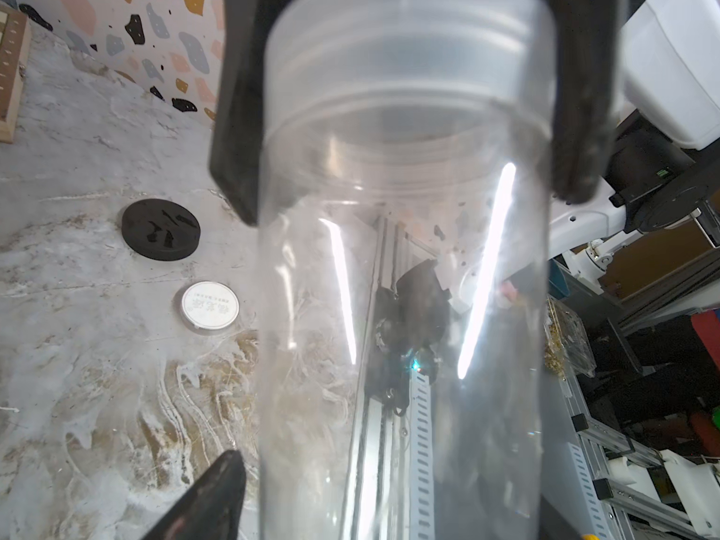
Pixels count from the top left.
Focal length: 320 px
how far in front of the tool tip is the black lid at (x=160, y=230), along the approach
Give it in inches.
The black lid at (x=160, y=230): 13.0 inches.
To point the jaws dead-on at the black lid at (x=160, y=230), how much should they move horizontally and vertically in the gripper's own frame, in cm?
You'd move 25.7 centimetres to the left and 3.7 centimetres down.
